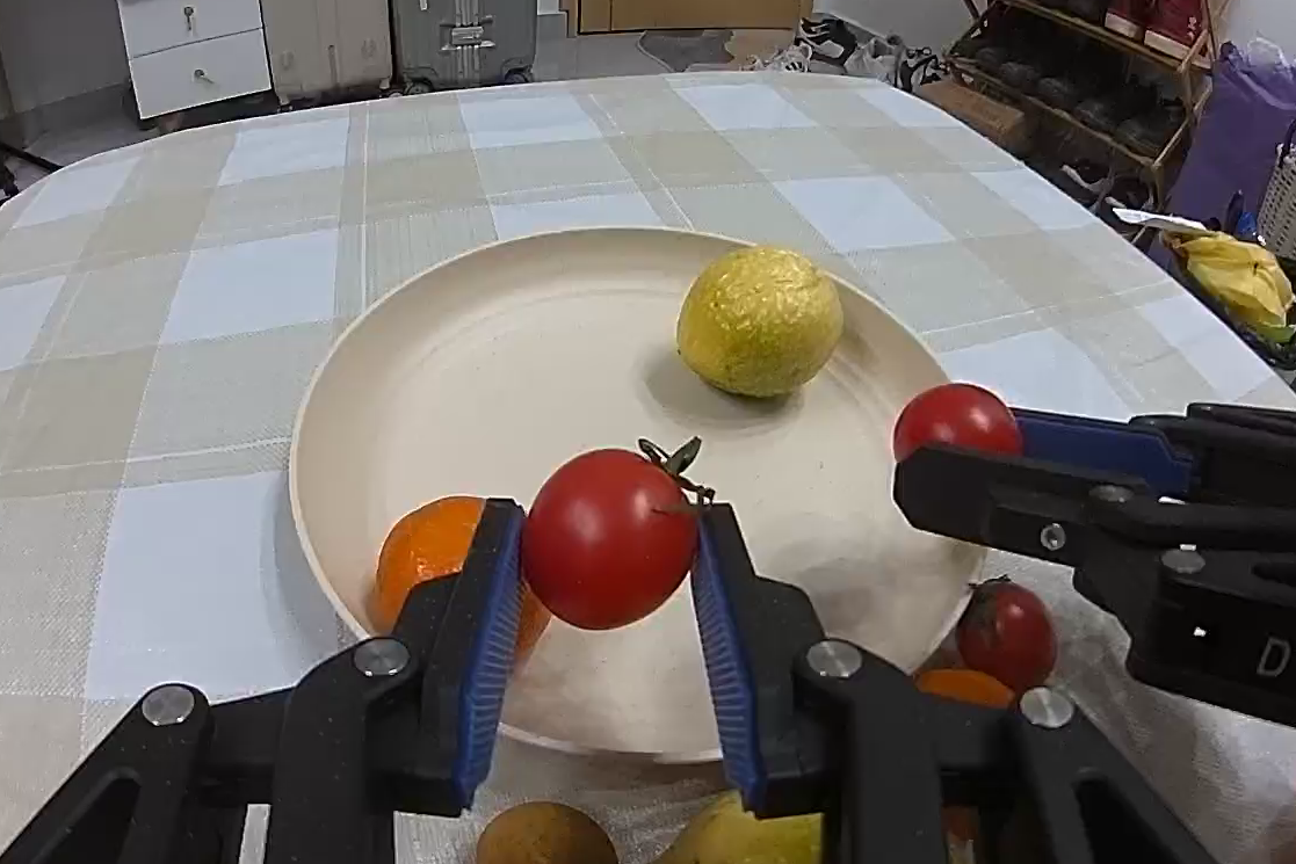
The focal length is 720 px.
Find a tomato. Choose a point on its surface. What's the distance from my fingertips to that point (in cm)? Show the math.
Where the fingertips would meet: pixel (606, 523), depth: about 13.1 cm
Tomato: pixel (609, 538), depth: about 11.1 cm
Ahead = object depth - fingertip depth = 11.1 - 13.1 = -2.0 cm
Right of the fingertips: about 0.0 cm
Down from the fingertips: about -0.3 cm
Straight-line distance = sqrt(ahead^2 + right^2 + down^2) = sqrt((-2.0)^2 + 0.0^2 + (-0.3)^2) = 2.0 cm
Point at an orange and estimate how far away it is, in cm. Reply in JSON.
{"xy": [428, 543], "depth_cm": 18.2}
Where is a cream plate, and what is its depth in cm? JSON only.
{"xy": [525, 355], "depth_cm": 30.3}
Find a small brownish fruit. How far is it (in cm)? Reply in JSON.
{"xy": [544, 857], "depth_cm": 13.2}
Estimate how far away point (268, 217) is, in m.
0.409
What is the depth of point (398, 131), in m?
0.512
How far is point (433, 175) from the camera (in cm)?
45.5
